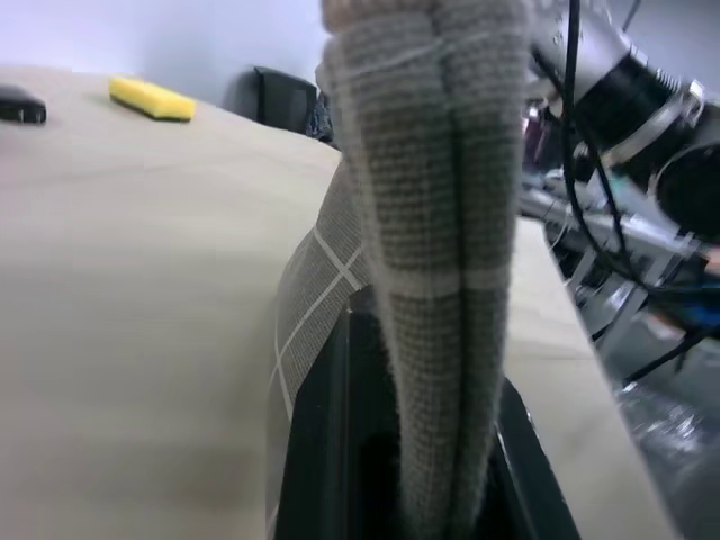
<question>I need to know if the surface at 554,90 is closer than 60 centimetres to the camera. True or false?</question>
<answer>true</answer>
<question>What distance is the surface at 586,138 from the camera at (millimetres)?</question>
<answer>roughly 281 millimetres</answer>
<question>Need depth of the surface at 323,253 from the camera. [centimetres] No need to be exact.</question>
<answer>roughly 13 centimetres</answer>
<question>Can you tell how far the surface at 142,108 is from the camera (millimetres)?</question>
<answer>roughly 615 millimetres</answer>
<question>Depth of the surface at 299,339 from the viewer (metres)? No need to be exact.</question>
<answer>roughly 0.13 metres</answer>
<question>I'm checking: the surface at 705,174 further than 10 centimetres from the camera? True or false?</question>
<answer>true</answer>
